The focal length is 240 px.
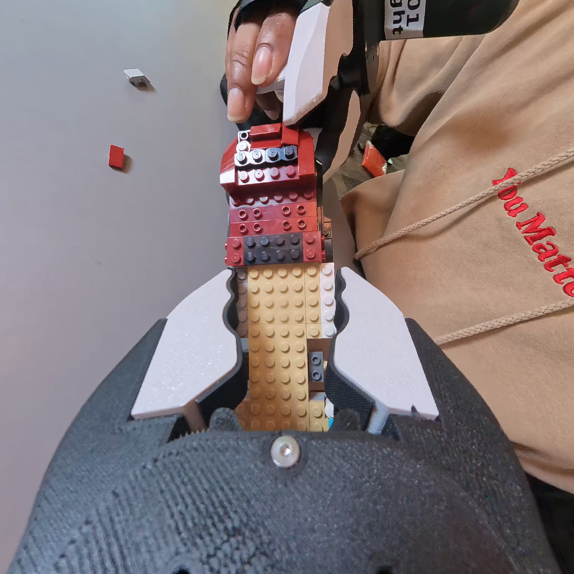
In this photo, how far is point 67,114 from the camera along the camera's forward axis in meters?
0.164

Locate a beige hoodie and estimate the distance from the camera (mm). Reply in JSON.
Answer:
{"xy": [465, 155], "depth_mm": 217}

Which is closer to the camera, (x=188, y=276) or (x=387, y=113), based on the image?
(x=188, y=276)

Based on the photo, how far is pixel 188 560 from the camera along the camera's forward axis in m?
0.037

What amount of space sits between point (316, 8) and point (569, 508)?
1.288 m

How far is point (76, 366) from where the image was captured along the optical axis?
4.76 inches

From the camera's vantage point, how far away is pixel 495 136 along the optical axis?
204mm

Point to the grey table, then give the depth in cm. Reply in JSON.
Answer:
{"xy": [77, 217], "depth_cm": 14.5}

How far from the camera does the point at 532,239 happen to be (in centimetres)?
17.9

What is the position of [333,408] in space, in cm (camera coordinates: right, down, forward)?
(2.3, 6.0, 11.9)

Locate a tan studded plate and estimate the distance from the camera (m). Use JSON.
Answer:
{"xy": [279, 310], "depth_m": 0.129}

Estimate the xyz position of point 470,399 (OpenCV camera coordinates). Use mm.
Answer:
(49, 30, 64)

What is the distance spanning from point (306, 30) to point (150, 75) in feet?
0.597

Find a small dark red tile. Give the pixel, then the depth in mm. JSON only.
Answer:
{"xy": [116, 157], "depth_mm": 168}

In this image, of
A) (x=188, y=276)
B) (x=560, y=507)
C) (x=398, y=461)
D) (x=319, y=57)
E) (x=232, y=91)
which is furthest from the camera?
(x=560, y=507)

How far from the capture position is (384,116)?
35.1cm

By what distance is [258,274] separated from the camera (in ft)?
0.433

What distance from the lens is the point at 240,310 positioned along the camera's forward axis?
13.3 centimetres

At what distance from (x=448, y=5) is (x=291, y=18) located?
110 mm

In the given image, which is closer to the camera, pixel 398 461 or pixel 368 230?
pixel 398 461
